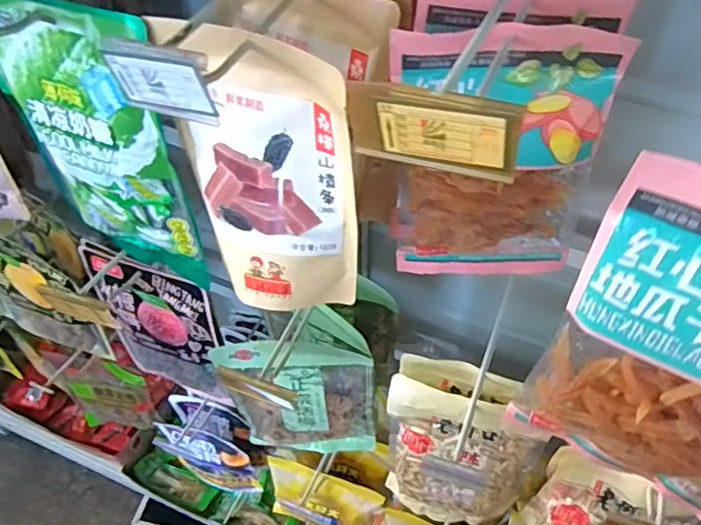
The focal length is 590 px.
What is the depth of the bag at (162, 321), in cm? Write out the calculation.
Edge pixels: (84, 241), (227, 401)
True size ≈ 25.7 cm
Size in the image = √((227 − 84)² + (401 − 241)²) = 215 px
Depth = focal length × true size / size in the image = 590 × 25.7 / 215 = 70.5 cm
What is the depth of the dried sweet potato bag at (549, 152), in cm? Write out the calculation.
Edge pixels: (513, 22), (513, 274)
True size ≈ 19.6 cm
Size in the image = 274 − 22 = 252 px
Depth = focal length × true size / size in the image = 590 × 19.6 / 252 = 45.9 cm
